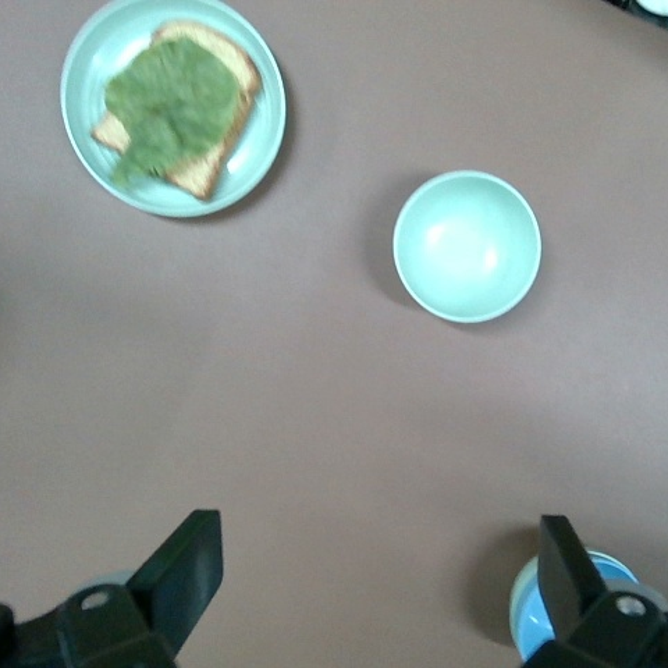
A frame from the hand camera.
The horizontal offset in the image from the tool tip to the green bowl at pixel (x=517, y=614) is 10.7 centimetres right.
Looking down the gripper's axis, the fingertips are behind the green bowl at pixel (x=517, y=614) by 32.7 centimetres.
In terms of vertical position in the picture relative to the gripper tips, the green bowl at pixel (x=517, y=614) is further down.
